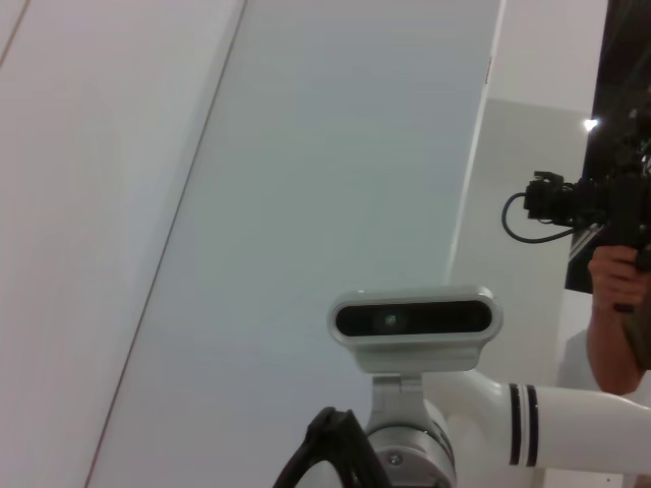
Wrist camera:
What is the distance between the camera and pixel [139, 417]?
32.7 inches
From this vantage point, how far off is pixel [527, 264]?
72.6 inches
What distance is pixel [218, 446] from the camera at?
31.8 inches
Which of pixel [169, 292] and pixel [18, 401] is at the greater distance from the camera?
pixel [169, 292]
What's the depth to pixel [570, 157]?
75.9 inches
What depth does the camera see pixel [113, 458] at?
32.3 inches
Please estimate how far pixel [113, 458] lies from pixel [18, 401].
8.4 inches
